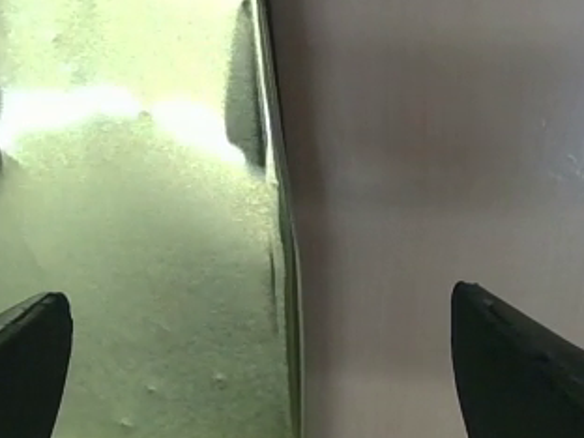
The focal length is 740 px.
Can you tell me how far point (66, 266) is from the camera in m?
0.22

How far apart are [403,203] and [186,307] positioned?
7.2 centimetres

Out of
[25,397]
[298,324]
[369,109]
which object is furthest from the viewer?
[298,324]

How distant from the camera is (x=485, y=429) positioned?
0.406 feet

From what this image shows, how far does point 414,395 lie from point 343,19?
0.11 metres

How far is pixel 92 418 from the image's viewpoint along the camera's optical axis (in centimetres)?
24.6

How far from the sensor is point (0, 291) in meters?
0.23

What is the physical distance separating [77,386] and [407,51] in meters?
0.15

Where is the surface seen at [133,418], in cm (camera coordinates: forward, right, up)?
(24.2, -5.2, -6.5)

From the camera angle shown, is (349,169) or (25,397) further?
(349,169)

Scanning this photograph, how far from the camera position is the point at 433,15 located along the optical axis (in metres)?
0.17

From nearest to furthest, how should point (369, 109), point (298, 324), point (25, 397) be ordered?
point (25, 397) → point (369, 109) → point (298, 324)

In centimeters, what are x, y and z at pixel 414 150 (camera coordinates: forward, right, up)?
(18.5, 3.0, 1.7)

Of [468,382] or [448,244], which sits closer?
[468,382]

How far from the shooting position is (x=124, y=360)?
0.23m

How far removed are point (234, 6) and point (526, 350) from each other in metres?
0.11

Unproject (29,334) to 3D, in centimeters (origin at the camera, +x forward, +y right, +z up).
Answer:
(12.4, -4.4, -1.9)

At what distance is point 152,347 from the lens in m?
0.23

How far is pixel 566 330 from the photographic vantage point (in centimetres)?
19.8

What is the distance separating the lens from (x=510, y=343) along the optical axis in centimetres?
11.1

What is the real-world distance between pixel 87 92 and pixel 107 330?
0.08 metres

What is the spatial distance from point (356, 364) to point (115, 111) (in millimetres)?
99

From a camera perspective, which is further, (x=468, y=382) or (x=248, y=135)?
(x=248, y=135)
